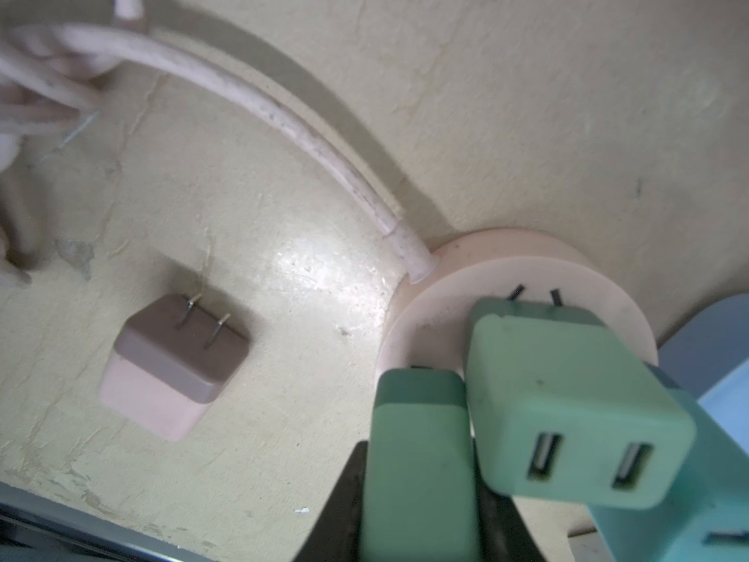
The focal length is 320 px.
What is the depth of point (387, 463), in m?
0.076
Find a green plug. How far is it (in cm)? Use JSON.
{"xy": [420, 513], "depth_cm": 6.7}
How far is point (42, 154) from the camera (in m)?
0.116
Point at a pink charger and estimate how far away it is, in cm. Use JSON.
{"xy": [176, 357], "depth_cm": 11.9}
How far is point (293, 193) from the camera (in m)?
0.117
